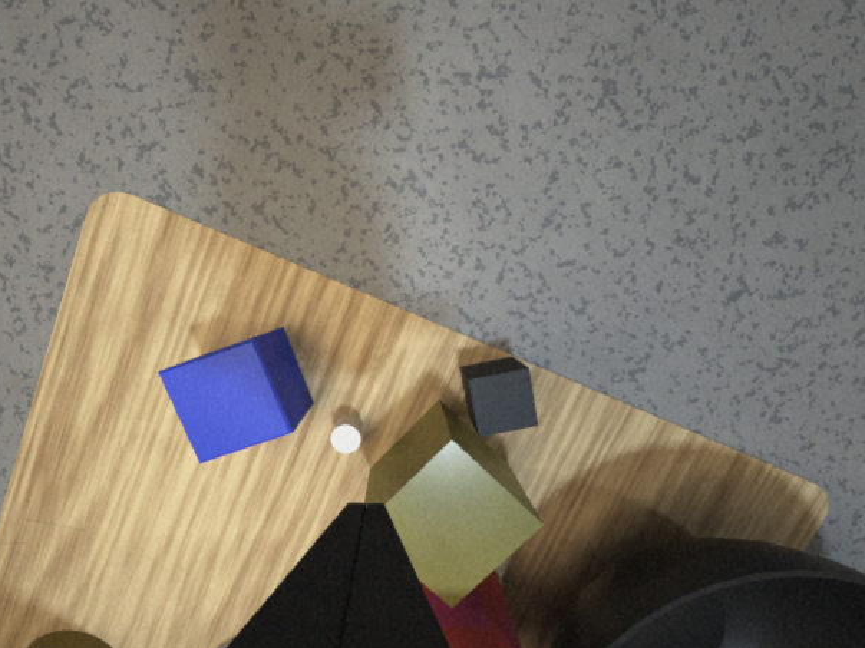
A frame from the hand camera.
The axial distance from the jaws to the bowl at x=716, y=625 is 83 mm.
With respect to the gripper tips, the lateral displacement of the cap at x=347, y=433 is 16 mm to the left.
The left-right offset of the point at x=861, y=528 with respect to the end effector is 287 mm to the right.
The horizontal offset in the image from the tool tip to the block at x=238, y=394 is 59 mm to the left.
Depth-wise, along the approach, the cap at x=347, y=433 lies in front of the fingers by 72 mm.
